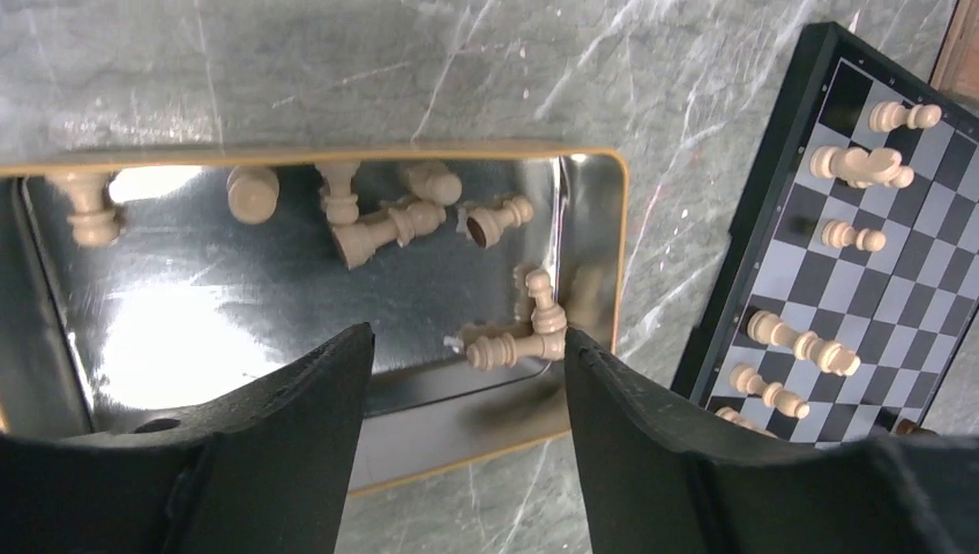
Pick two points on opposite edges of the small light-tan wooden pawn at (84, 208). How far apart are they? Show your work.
Physical span ≈ 2.2 cm
Edge pixels: (77, 172), (91, 245)
Span in the image = √((91 − 77)² + (245 − 172)²) = 74 px
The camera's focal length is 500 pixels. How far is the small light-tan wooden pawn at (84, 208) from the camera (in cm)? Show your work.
Distance = focal length × physical span ÷ span in the image = 500 × 2.2 ÷ 74 = 14.9 cm
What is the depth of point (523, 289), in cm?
23.3
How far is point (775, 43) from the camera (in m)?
0.251
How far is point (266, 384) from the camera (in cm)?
9.6
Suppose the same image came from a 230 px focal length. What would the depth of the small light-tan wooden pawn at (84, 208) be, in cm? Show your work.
Distance = focal length × physical span ÷ span in the image = 230 × 2.2 ÷ 74 = 6.8 cm
